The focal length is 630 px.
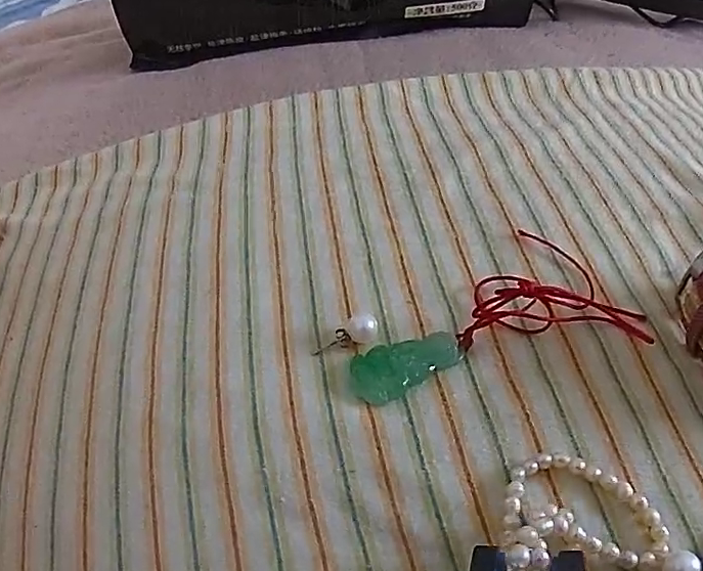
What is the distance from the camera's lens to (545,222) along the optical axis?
0.658 ft

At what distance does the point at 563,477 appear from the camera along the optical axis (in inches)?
5.33

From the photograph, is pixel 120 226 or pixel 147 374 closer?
pixel 147 374

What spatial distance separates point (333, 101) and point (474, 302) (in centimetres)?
12.8

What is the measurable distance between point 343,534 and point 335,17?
279mm

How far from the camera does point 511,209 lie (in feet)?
0.68

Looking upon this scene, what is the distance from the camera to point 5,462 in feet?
0.50

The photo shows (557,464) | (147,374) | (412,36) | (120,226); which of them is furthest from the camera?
(412,36)

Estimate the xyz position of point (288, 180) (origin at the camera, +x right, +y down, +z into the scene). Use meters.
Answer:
(-0.024, -0.038, 0.226)

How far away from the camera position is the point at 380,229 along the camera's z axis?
20.3 cm

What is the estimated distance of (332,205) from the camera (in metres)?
0.21

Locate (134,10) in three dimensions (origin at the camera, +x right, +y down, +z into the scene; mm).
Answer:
(-123, -148, 302)

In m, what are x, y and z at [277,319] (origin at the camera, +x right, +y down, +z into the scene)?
(-0.021, 0.009, 0.177)

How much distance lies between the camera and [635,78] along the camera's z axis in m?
0.28

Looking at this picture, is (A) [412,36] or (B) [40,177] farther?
(A) [412,36]

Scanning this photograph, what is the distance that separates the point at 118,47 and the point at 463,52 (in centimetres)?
21.1

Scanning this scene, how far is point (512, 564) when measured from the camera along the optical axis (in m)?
0.11

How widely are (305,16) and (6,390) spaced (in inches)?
9.47

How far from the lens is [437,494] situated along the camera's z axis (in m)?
0.14

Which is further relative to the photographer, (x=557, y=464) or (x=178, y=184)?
(x=178, y=184)

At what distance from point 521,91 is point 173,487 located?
21.8cm

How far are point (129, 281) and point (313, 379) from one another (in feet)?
0.25

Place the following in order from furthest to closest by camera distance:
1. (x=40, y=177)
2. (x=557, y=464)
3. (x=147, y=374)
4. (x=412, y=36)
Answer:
1. (x=412, y=36)
2. (x=40, y=177)
3. (x=147, y=374)
4. (x=557, y=464)
